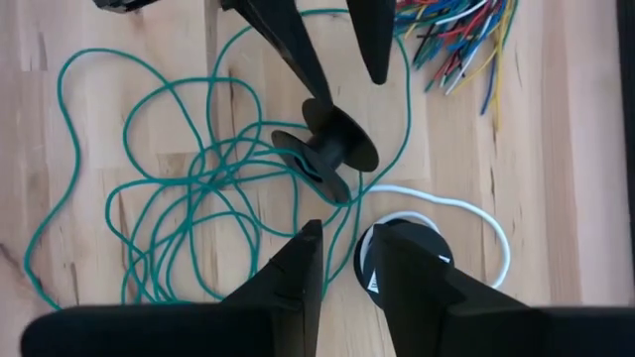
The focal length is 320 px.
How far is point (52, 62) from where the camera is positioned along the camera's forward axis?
237 millimetres

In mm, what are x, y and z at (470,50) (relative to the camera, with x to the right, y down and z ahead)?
(119, -102, 250)

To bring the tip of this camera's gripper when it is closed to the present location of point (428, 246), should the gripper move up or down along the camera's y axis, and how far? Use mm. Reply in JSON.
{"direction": "down", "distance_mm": 29}

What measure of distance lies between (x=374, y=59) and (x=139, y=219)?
0.201 metres

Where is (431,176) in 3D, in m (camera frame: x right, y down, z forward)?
(0.092, -0.003, 0.264)

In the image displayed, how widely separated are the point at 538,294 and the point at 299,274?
0.291m

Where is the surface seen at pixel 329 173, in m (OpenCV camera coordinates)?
(0.006, -0.004, 0.188)

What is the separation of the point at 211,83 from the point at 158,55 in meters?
0.046

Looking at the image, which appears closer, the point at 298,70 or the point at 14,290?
the point at 298,70

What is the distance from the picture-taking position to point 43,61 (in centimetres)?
23.6

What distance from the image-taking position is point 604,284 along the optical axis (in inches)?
10.98

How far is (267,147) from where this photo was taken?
0.826 ft

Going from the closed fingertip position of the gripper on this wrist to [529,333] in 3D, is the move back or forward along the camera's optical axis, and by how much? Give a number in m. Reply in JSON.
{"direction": "back", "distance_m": 0.071}

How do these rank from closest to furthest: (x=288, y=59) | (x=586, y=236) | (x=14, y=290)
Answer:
(x=288, y=59) → (x=14, y=290) → (x=586, y=236)

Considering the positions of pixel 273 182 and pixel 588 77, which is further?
pixel 588 77

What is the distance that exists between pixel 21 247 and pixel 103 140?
97 mm

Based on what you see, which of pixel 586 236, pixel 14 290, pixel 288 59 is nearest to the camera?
pixel 288 59

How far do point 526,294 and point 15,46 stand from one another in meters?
0.447

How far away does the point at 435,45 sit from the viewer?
0.258 meters

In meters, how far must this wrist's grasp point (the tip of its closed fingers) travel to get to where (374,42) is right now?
0.111

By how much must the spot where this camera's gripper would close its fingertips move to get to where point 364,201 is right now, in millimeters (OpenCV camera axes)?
(26, -1, 149)

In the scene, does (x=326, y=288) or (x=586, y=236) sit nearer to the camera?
(x=326, y=288)

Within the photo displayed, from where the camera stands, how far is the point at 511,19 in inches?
10.45

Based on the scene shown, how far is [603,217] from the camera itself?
0.918 feet

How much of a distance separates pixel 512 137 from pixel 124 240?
32.3cm

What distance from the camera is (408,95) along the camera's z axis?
263 millimetres

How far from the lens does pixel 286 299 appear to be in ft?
0.189
